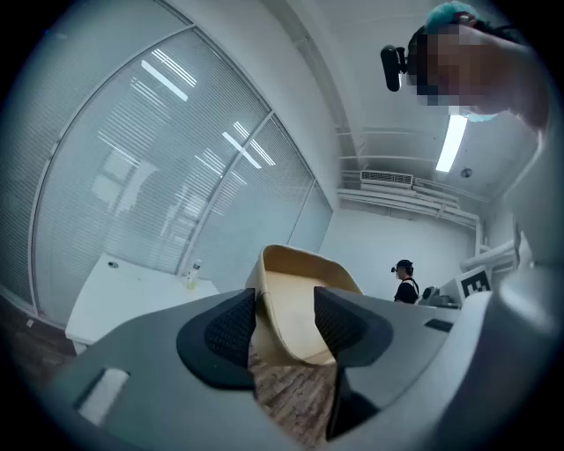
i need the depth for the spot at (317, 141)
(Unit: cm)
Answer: around 169.8 centimeters
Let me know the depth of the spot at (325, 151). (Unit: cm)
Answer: around 191.7 centimeters
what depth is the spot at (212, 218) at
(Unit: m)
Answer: around 0.940 meters
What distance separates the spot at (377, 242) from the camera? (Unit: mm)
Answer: around 2162 millimeters
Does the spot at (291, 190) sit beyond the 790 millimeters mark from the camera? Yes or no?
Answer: yes
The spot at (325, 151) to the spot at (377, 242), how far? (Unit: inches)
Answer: around 73.9 inches
